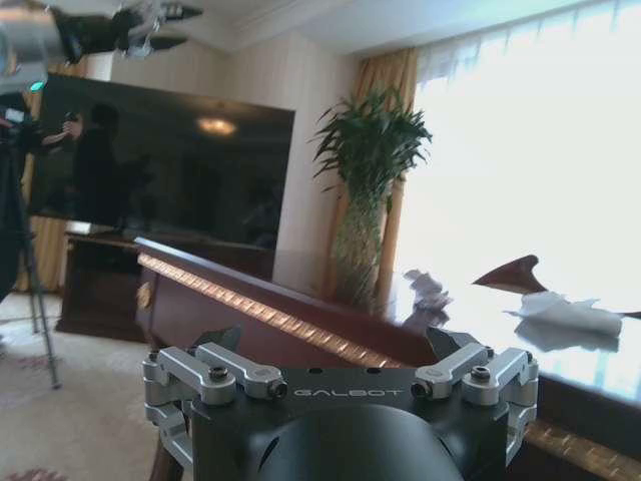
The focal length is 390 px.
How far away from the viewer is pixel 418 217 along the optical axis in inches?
110.61

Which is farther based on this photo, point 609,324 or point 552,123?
point 552,123

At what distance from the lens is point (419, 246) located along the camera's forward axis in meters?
2.783

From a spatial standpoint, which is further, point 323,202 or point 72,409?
point 323,202

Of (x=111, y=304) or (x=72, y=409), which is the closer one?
(x=72, y=409)

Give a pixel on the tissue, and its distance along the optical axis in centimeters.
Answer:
(563,313), 38.9 centimeters

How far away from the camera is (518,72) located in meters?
2.379

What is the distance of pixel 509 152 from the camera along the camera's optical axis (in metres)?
2.378

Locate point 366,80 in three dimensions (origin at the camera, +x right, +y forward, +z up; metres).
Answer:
(0.387, 3.042, 1.264)

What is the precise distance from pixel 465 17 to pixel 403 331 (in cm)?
252.9

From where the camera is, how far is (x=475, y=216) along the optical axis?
8.205 ft

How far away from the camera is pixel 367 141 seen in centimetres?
214.1

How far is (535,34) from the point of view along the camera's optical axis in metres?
2.323

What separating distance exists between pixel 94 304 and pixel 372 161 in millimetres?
1869

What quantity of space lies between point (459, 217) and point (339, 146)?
945 millimetres

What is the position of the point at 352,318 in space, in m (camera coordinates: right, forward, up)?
(0.032, 0.347, -0.066)

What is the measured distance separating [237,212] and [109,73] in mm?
1460

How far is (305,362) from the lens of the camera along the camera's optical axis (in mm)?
399
